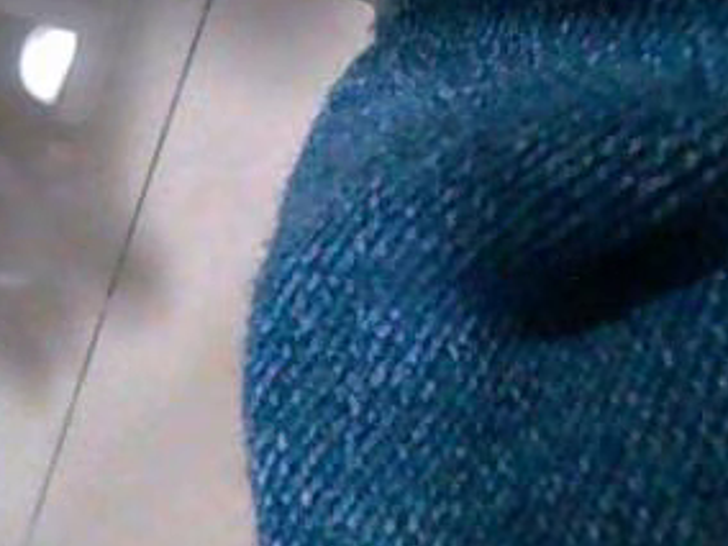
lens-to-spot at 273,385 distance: 6.3 centimetres
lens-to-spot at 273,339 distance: 6.4 centimetres
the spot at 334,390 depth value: 6.1 centimetres
